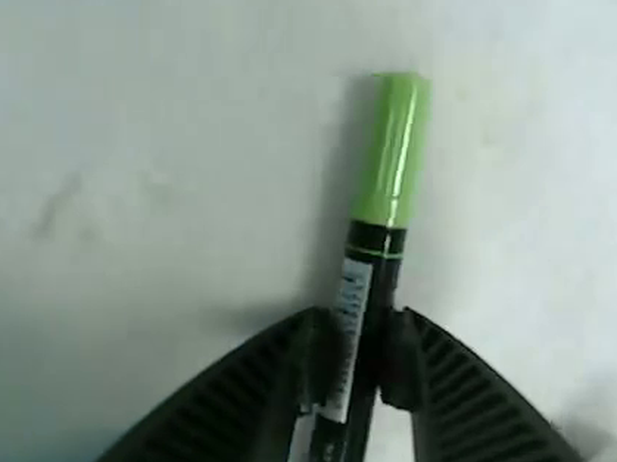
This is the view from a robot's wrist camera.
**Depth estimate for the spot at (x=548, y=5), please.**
Roughly 0.137 m.

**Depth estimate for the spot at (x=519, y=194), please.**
Roughly 0.144 m.

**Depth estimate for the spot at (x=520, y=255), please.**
Roughly 0.146 m.

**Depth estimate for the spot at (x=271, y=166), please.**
Roughly 0.143 m.

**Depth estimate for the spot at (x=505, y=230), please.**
Roughly 0.146 m.

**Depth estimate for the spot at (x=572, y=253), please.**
Roughly 0.146 m.

